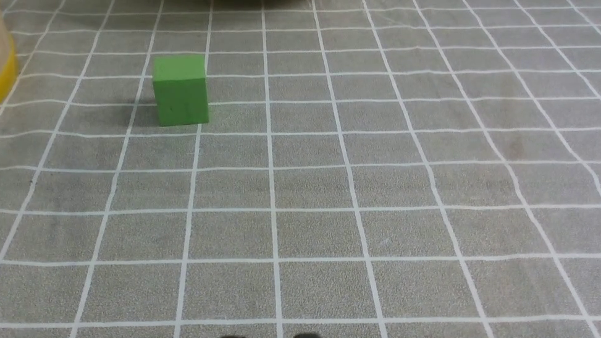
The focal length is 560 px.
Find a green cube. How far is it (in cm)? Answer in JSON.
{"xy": [181, 88], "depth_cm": 38.0}
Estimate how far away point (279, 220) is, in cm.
32.3
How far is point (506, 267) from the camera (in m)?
0.29
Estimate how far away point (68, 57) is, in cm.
47.6
